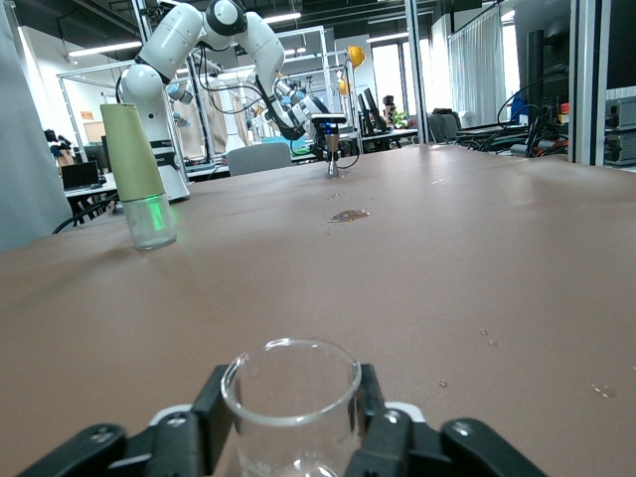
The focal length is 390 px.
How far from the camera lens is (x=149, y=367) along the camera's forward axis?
0.927ft

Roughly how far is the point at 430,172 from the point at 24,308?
845mm

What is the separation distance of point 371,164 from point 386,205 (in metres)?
0.707

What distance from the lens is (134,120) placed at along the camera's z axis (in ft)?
1.974

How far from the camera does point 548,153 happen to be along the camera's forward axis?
98.9cm

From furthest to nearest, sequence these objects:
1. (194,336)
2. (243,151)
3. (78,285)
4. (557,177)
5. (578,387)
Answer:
1. (243,151)
2. (557,177)
3. (78,285)
4. (194,336)
5. (578,387)

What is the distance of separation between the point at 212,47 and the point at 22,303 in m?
1.016

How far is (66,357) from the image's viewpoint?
318mm

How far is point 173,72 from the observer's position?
1.149 m

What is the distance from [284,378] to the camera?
0.179m

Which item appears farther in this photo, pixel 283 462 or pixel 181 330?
pixel 181 330

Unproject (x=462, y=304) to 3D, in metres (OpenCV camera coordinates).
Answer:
(0.109, 0.050, 0.295)

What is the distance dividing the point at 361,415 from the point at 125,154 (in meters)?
0.595

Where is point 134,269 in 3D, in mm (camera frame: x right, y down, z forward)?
(-263, 42, 542)

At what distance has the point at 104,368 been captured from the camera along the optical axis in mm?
290

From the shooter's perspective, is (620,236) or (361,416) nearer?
(361,416)

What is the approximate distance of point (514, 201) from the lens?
0.561 metres
